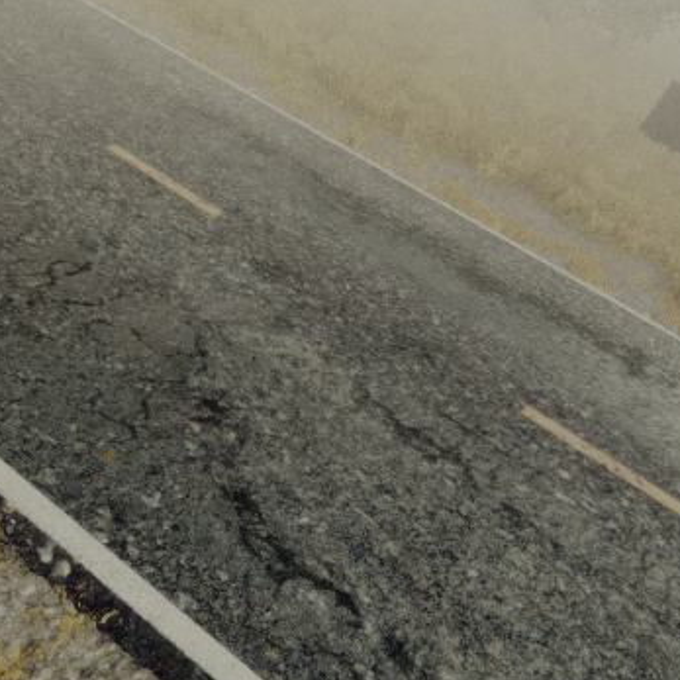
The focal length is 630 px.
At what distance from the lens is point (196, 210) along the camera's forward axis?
6398 millimetres

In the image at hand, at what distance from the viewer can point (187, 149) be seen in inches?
291

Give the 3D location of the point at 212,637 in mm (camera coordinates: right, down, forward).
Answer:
(-699, 1640, 3206)

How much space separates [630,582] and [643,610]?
0.68 feet

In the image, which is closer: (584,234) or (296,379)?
(296,379)

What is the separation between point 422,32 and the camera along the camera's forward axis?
17238mm

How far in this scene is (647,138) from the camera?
15962mm

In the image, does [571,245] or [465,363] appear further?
[571,245]

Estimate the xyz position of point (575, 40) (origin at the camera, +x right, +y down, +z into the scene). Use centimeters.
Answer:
(792, -1029, 2531)

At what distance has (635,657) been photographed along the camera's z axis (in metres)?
4.21

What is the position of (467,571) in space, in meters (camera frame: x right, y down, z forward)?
(0.83, 1.56, 4.22)

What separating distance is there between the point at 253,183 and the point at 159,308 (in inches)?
111

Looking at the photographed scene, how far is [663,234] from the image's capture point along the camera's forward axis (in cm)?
1192

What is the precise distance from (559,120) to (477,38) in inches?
194

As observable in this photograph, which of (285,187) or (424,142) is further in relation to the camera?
(424,142)

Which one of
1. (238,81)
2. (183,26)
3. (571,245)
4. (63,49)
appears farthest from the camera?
(183,26)

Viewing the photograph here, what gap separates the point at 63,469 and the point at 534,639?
3155mm

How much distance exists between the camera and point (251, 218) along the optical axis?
6.70m

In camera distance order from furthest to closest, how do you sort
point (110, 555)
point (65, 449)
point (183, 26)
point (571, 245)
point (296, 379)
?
point (183, 26), point (571, 245), point (296, 379), point (65, 449), point (110, 555)

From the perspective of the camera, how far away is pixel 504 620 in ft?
13.2

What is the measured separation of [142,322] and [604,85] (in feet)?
59.5

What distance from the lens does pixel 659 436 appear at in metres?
6.44

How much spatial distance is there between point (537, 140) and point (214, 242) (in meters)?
8.29
